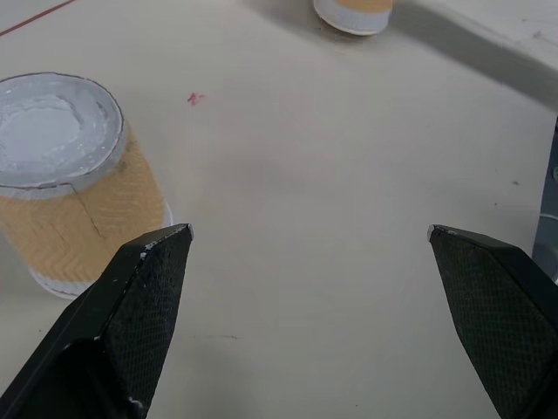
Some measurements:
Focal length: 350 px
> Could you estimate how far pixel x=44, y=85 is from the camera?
127 millimeters.
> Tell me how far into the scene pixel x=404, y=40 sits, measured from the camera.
333 millimeters.
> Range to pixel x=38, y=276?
155 millimeters.
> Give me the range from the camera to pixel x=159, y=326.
74 millimeters.
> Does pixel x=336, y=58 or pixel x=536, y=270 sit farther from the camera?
Pixel x=336, y=58.
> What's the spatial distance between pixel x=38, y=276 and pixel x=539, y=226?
310 millimeters.
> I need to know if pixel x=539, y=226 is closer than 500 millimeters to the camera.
Yep.
